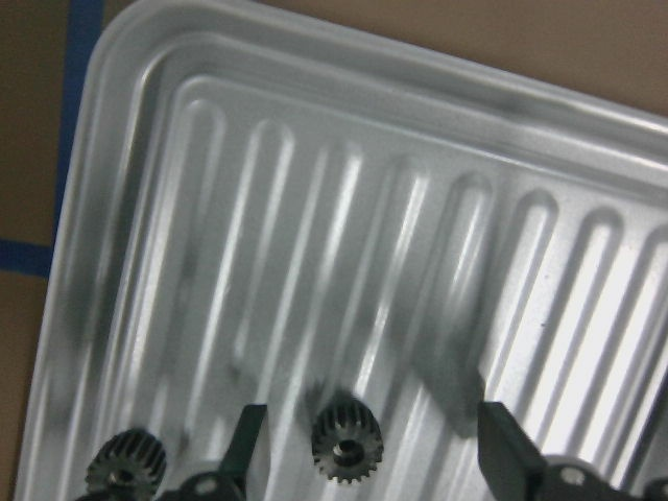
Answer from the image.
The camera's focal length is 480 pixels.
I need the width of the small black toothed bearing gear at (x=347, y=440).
About 0.020 meters, judging by the image.
